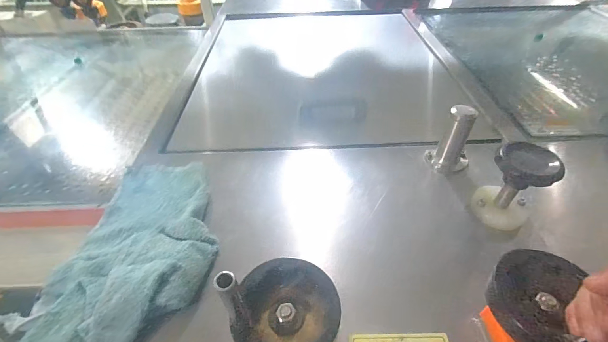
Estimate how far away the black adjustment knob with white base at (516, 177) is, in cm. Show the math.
Edge pixels: (544, 147), (481, 221)
Actual span ≈ 14.0 cm
Apparent span = √((544 - 481)² + (221 - 147)²) = 97 px
Focal length ≈ 300 px
Distance from the camera = focal length × actual span / apparent span = 300 × 14.0 / 97 = 43.3 cm
